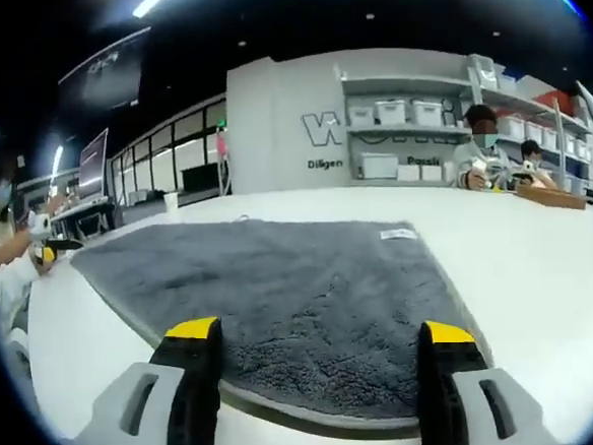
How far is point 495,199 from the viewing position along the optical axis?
527 millimetres

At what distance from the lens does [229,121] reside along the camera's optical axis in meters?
2.82

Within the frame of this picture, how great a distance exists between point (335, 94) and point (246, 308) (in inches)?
115.58

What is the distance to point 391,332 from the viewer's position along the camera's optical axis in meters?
0.12

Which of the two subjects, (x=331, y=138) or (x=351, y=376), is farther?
(x=331, y=138)

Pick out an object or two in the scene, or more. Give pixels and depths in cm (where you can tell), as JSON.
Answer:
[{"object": "towel", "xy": [281, 288]}, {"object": "small white label", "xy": [398, 234], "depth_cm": 29.6}]

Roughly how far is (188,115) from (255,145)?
92.07 inches

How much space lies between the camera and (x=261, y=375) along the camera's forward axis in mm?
98

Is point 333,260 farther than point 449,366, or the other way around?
point 333,260

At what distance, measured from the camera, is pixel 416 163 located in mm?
2331

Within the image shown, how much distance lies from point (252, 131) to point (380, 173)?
182.7 centimetres

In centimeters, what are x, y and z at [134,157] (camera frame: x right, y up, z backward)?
(-460.1, 181.0, -459.2)

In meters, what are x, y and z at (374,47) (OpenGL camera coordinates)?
(0.985, 2.402, -2.058)

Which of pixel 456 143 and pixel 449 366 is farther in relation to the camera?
pixel 456 143

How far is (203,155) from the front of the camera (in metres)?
3.92

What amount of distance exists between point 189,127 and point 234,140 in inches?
74.23

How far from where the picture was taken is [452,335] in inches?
3.00

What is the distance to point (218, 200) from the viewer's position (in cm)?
111.1
